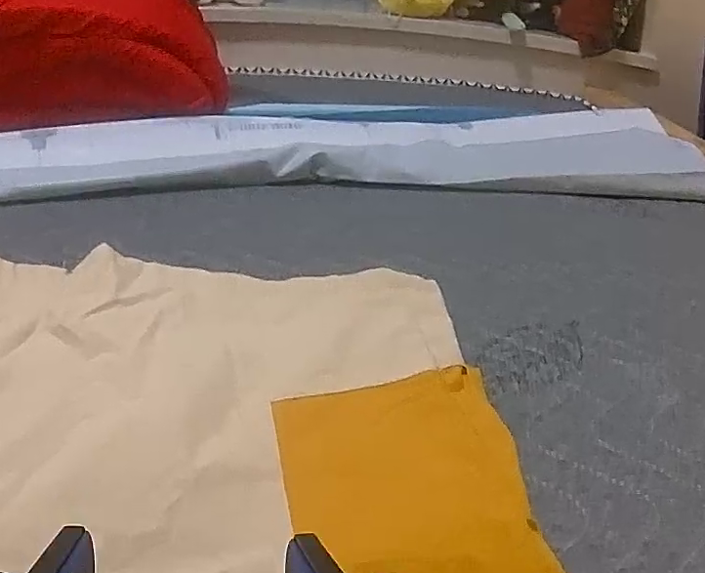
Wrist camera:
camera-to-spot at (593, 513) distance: 407 mm.
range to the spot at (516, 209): 870 mm.
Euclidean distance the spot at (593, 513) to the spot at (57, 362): 321 mm.
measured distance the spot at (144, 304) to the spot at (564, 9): 1438 mm.
